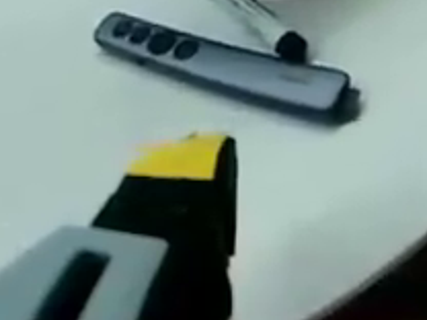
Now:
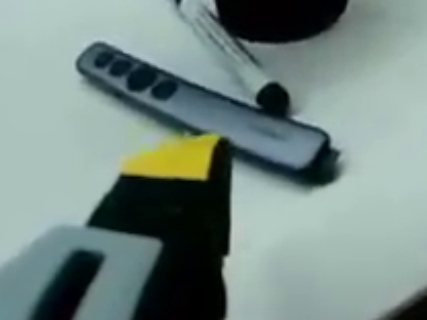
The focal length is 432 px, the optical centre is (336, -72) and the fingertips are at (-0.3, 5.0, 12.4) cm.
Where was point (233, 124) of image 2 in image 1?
[255, 74]
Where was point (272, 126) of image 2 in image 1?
[293, 72]
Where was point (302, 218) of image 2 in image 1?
[328, 156]
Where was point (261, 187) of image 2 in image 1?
[287, 131]
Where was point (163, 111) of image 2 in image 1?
[186, 71]
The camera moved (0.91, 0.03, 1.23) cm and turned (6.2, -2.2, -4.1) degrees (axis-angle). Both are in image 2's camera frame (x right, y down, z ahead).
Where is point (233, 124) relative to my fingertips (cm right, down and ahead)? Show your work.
Same point in image 1: (255, 74)
Lens distortion: too large to triangulate
Depth by eye: about 16.4 cm
Right of the camera: about -4.3 cm
Down from the camera: about 8.2 cm
From the fingertips = (right, down, depth) - fingertips = (-4.3, 8.2, 16.4) - (-0.3, 5.0, 12.4) = (-4.0, 3.2, 4.0) cm
Between the fingers? no
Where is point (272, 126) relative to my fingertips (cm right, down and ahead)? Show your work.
Same point in image 1: (293, 72)
Lens distortion: too large to triangulate
Depth by eye: about 16.3 cm
Right of the camera: about -2.6 cm
Down from the camera: about 8.1 cm
From the fingertips = (right, down, depth) - fingertips = (-2.6, 8.1, 16.3) - (-0.3, 5.0, 12.4) = (-2.3, 3.1, 3.9) cm
Between the fingers? no
